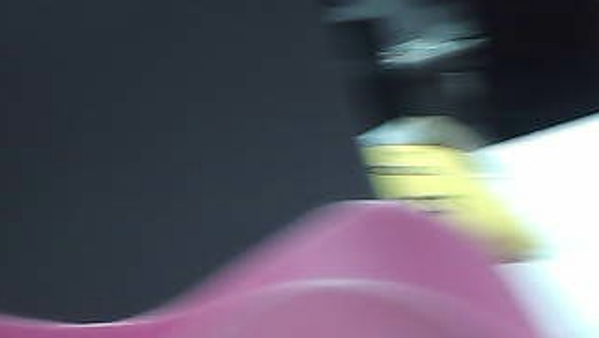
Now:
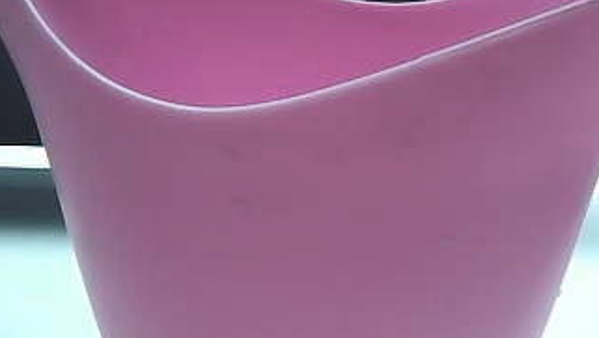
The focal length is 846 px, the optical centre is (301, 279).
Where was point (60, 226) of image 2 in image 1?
out of view
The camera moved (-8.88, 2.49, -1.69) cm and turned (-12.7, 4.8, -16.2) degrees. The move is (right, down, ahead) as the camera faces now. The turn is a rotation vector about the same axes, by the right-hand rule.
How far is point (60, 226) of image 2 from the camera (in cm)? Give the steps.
Same point in image 1: out of view, so can't triangulate
Depth ≈ 55.4 cm
